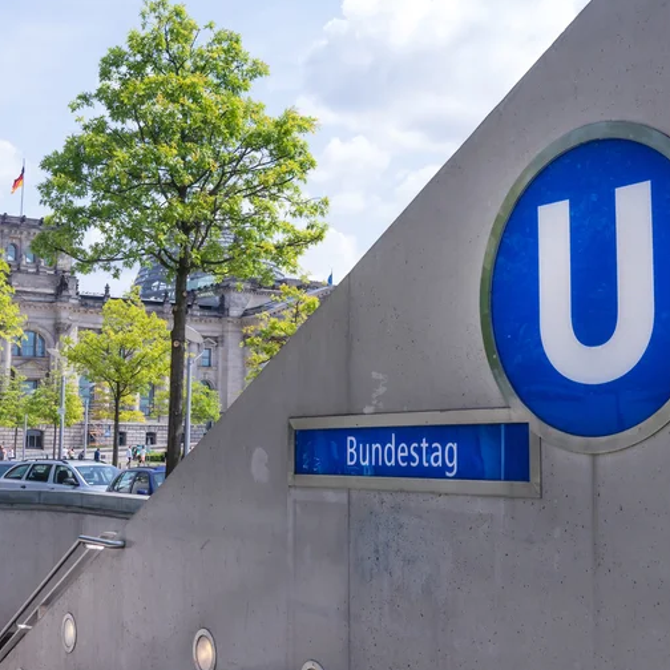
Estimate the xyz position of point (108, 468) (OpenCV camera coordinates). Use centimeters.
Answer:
(-583, 343, 2384)

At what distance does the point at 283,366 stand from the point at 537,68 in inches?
80.6

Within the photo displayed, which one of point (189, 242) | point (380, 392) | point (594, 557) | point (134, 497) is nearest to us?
point (594, 557)

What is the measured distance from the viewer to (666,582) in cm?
305

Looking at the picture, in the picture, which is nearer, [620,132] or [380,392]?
[620,132]

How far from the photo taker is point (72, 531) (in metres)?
15.9

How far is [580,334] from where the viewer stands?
3372 millimetres

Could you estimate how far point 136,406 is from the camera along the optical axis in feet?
254

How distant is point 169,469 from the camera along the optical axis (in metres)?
20.2

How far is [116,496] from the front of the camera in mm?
15290

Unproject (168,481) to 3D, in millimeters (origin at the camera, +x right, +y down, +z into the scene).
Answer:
(-1043, 919, 5790)

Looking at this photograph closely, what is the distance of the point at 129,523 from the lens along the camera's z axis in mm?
6271

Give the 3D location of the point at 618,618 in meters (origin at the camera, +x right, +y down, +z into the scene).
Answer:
(0.98, 0.98, 3.18)

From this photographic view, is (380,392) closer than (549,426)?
No

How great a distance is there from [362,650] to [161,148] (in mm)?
18378

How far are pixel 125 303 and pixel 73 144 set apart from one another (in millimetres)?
24817

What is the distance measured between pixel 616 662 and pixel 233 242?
20.2 metres

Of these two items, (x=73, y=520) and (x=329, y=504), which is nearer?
(x=329, y=504)

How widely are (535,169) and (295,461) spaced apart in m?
2.00

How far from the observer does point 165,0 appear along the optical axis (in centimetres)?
2229

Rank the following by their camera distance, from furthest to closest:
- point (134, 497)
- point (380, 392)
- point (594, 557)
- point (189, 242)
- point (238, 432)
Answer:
1. point (189, 242)
2. point (134, 497)
3. point (238, 432)
4. point (380, 392)
5. point (594, 557)

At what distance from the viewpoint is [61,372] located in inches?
2351

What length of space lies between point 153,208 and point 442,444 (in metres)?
18.7
